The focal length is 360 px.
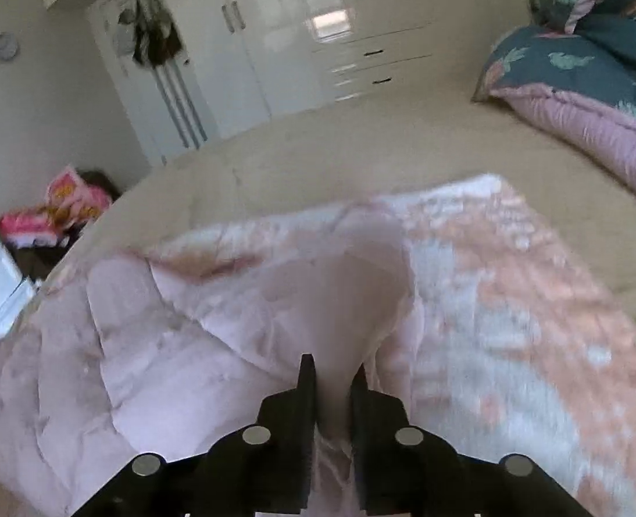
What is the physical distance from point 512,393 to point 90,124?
3.036 meters

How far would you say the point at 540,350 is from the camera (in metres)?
0.239

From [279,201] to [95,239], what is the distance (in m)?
0.636

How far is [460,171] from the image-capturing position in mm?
551

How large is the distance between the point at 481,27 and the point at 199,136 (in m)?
2.392

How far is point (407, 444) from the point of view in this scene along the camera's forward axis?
66 millimetres

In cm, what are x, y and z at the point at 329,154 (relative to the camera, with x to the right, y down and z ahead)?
(2.5, -24.4, 80.9)

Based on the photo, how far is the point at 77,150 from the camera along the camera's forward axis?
208.4cm

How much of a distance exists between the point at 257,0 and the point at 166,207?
1757 millimetres

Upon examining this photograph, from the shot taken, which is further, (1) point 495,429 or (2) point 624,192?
(2) point 624,192

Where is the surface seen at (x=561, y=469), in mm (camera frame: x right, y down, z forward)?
(156, 134, 158)

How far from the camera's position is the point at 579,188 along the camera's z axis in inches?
16.14

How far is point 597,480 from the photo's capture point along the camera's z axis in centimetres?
13.8

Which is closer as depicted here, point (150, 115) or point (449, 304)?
point (449, 304)

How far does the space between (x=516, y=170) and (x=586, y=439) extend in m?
0.452

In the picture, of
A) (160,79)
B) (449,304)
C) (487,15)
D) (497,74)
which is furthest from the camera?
(160,79)

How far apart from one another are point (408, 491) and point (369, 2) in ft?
7.901

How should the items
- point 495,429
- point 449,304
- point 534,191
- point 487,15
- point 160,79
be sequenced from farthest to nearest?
point 160,79 → point 487,15 → point 534,191 → point 449,304 → point 495,429

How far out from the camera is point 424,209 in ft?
1.542

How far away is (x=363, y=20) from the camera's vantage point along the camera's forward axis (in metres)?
1.863

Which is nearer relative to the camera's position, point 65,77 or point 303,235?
point 303,235

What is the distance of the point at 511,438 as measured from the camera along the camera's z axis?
0.633 feet

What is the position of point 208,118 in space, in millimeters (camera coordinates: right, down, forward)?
(-934, -1194, 2763)
